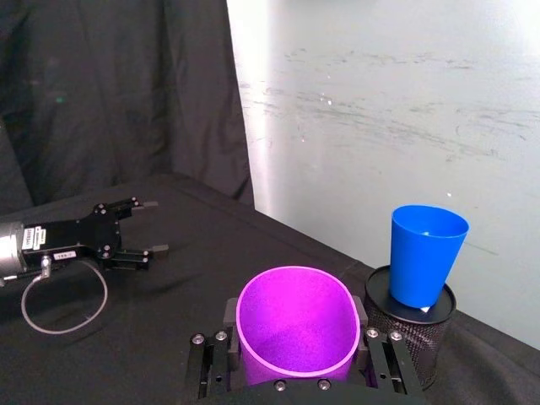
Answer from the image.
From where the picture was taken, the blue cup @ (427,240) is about 26.7 centimeters away.
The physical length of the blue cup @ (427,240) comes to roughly 9.5 centimeters.
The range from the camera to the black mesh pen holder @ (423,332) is 29.2 centimeters.
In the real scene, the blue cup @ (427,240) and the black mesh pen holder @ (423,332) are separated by 8.7 centimeters, point to point.
